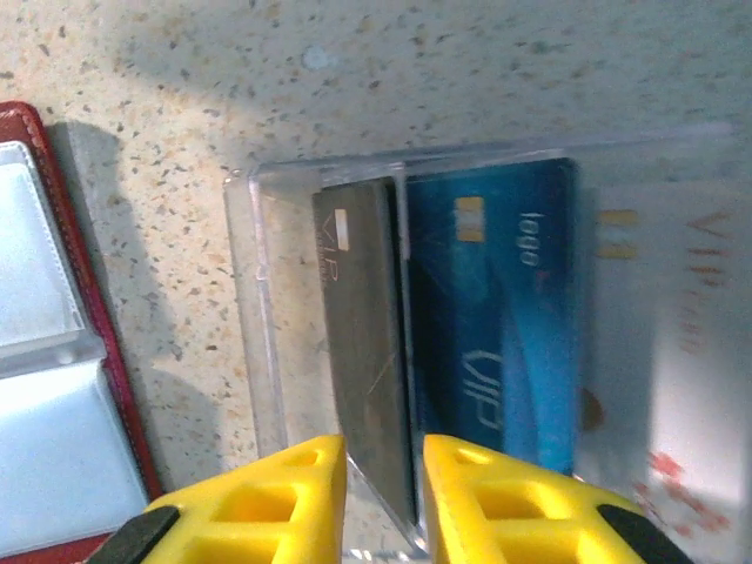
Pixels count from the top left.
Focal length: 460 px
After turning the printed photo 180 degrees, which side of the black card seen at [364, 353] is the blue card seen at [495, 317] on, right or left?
left
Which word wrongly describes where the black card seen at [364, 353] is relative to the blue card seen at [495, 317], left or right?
right
